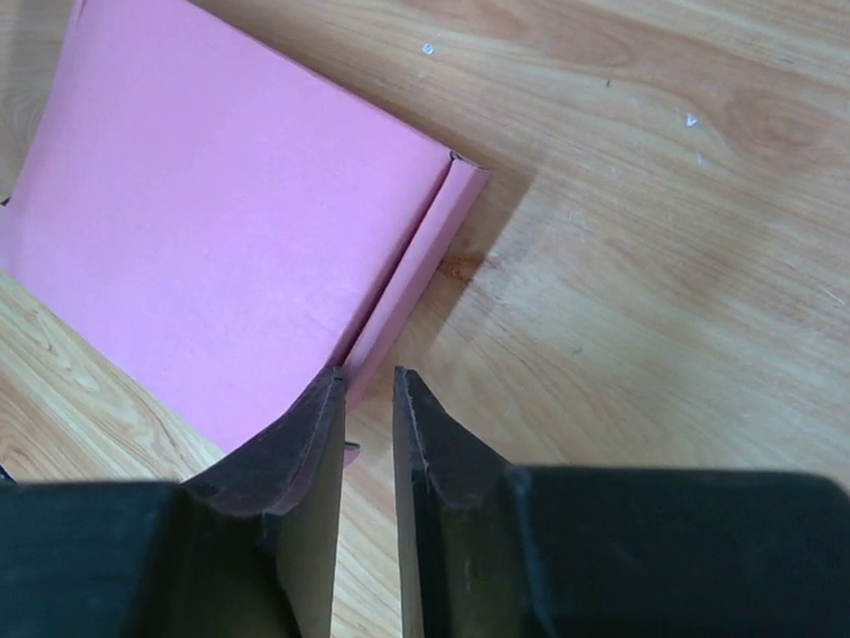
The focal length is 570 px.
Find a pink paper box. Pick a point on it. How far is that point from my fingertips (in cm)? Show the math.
Where the fingertips would meet: at (345, 385), depth ≈ 14.9 cm
Pink paper box: at (231, 215), depth ≈ 14.8 cm
Ahead = object depth − fingertip depth = 14.8 − 14.9 = -0.1 cm
Right of the fingertips ≈ -3.0 cm
Down from the fingertips ≈ -4.4 cm
Distance = √(ahead² + right² + down²) = √((-0.1)² + (-3.0)² + (-4.4)²) = 5.3 cm
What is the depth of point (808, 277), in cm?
12.1
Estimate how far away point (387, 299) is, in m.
0.14
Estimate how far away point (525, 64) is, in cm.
14.3
